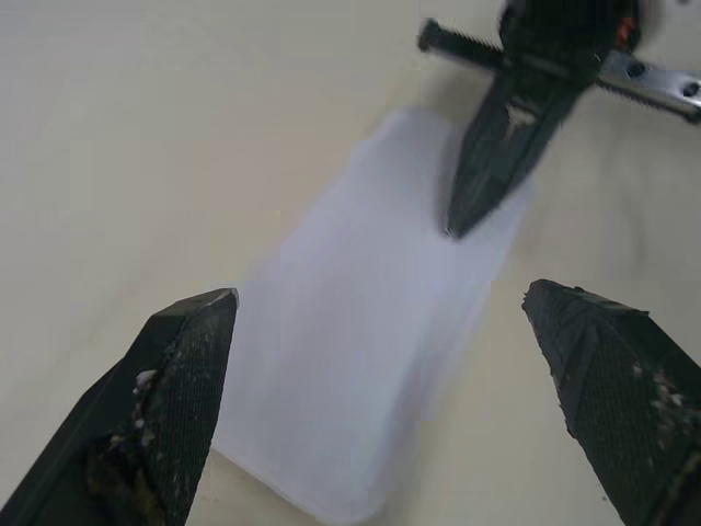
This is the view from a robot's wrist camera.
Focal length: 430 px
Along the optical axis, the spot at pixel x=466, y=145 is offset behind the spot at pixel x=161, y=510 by 131 mm.
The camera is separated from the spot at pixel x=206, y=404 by 81 mm.
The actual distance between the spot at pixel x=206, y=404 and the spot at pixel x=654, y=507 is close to 74 mm.
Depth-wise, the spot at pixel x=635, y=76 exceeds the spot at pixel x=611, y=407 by 113 mm.
